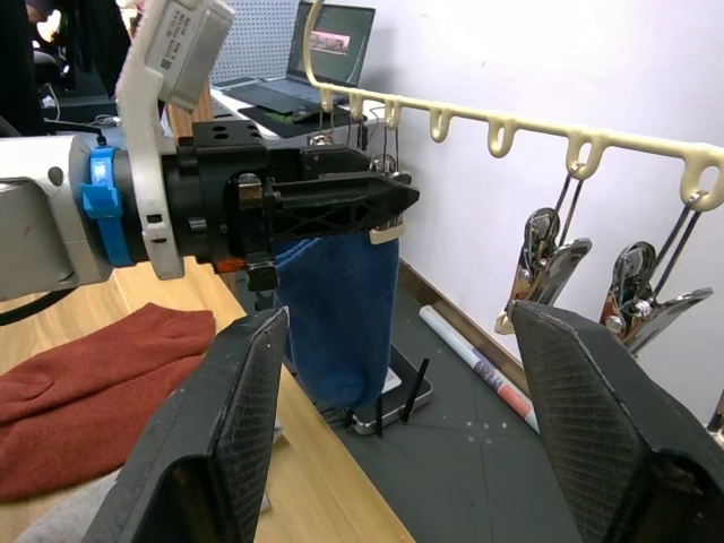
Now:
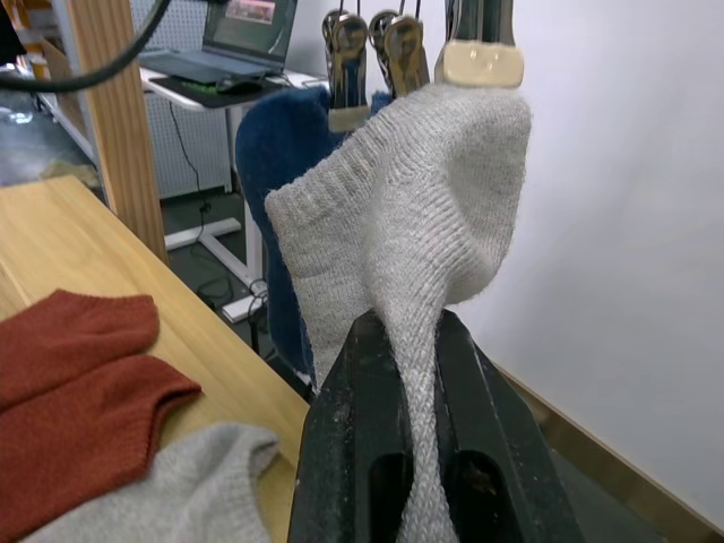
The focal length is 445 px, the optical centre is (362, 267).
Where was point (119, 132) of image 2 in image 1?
hidden
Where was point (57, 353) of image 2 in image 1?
[144, 350]
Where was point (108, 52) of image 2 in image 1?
[193, 123]
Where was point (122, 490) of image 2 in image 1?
hidden
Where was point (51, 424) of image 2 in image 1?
[137, 399]
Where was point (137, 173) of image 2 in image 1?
hidden
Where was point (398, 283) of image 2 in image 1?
moved
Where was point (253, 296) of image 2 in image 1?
hidden
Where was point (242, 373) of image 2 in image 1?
hidden
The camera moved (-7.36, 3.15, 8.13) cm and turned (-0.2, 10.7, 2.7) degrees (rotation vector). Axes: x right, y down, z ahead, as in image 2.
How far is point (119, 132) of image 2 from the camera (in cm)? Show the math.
Same point in image 1: hidden, so can't triangulate
Estimated depth ≈ 42.8 cm
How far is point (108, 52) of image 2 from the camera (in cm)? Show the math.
Same point in image 1: (193, 123)
Lens distortion: small
Corrected for the turn = (193, 123) rotated by (0.2, -10.7, -2.7) degrees = (81, 118)
Disparity in y = 118 - 52 = 66 px
Pixels from centre = 118 - 267 = -149 px
Depth = (focal length · move down - pixels from centre · move ahead) / disparity = (445 · 3.15 - (-149) · 8.13) / 66 = (1401.75 - (-1211.37)) / 66 = 2613.12 / 66 = 39.6 cm
